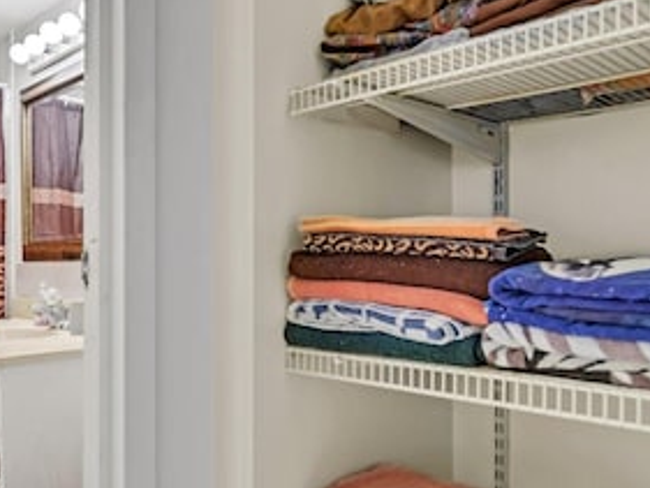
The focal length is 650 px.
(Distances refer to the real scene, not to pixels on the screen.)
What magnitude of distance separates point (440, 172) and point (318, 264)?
44 centimetres

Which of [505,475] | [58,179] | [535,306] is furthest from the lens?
[58,179]

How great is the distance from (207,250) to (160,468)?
321mm

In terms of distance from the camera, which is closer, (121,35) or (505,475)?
(121,35)

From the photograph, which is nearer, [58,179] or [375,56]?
[375,56]

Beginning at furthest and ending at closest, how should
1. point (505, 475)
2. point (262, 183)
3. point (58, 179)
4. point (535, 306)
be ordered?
1. point (58, 179)
2. point (505, 475)
3. point (262, 183)
4. point (535, 306)

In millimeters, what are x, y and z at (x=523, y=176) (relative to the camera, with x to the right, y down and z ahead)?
(332, -112, 1197)

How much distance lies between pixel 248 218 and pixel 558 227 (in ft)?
1.78

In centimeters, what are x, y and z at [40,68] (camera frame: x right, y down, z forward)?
(-129, -79, 283)

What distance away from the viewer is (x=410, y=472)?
1.09 metres

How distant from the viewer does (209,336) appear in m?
0.91

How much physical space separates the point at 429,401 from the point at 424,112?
20.5 inches

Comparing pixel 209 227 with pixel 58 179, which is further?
pixel 58 179

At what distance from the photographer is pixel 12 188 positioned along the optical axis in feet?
9.85

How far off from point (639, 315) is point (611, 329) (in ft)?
0.10

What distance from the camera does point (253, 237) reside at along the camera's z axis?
92 cm

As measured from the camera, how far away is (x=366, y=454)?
42.5 inches

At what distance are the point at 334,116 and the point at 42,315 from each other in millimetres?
1980

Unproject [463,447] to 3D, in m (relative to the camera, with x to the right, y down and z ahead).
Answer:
(0.25, 0.38, 1.25)

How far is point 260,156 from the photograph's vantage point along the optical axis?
0.92 meters

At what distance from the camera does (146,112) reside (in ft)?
2.93

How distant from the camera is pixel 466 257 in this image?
865mm

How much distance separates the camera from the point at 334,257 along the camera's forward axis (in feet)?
3.04
